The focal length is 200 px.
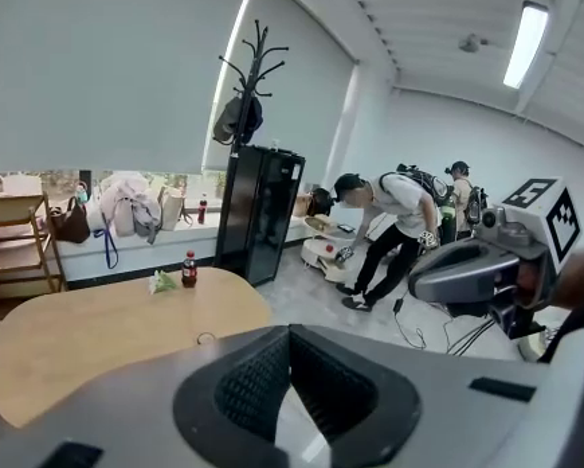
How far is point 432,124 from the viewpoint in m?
2.544

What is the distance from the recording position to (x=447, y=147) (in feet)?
8.167

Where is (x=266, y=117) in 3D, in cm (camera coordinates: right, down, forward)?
(-22.5, -104.7, 164.4)

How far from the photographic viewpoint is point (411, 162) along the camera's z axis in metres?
2.861

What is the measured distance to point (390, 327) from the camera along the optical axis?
1.560 meters

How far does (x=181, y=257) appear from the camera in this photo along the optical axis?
4.794 feet

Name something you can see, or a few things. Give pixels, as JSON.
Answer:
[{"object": "table", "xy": [93, 338]}]

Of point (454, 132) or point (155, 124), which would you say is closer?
point (155, 124)

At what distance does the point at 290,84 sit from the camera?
5.422 ft

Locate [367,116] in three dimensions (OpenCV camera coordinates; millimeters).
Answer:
(1085, -1656, 2523)

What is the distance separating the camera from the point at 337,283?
1.996 metres

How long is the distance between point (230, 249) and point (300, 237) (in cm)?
129.8

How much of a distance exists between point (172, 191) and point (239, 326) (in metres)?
1.119

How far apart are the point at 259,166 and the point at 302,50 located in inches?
57.43

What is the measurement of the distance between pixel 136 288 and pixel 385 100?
3.825m

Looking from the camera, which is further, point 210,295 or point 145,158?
point 145,158

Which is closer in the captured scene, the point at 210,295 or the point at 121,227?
the point at 210,295

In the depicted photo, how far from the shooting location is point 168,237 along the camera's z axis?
1.309 metres
